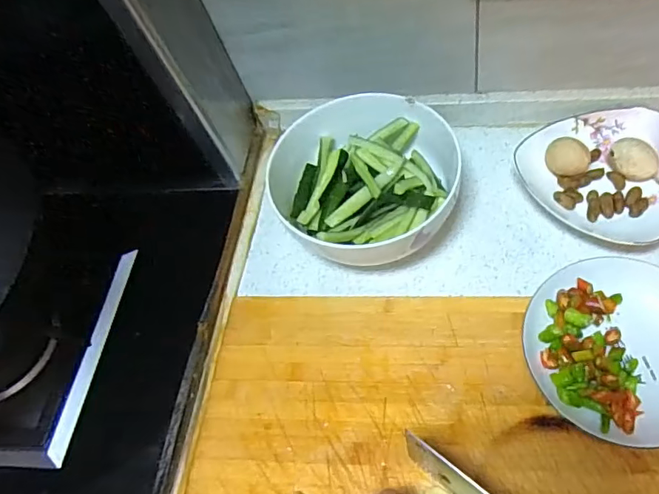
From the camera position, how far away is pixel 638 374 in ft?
1.382

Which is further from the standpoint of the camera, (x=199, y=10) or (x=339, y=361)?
(x=199, y=10)

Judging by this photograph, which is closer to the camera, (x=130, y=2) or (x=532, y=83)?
(x=130, y=2)

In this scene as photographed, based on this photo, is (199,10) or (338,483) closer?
(338,483)

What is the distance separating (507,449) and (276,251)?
33.8cm

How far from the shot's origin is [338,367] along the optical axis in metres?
0.503

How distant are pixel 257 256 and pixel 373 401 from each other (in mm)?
234

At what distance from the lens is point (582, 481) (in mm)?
395

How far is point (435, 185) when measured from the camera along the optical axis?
545 mm

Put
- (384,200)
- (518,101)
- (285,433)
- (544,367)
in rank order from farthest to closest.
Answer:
(518,101) → (384,200) → (285,433) → (544,367)

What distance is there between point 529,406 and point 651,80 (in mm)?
419

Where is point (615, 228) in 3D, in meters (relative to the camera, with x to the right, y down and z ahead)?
(0.316, -0.021, 0.518)

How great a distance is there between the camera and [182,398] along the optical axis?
0.535m

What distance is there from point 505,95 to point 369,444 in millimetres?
440

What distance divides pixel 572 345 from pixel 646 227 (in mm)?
183

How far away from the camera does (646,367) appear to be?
1.385ft

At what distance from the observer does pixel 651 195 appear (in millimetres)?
520

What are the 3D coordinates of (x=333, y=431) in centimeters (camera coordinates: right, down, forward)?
(0.6, 17.3, 47.4)

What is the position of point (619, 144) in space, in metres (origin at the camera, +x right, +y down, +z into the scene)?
(0.329, -0.117, 0.533)

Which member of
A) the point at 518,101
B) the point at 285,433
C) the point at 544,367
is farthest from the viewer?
the point at 518,101

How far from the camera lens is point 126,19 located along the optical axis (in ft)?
1.598

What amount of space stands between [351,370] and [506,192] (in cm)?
27.7

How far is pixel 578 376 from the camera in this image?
1.377 feet
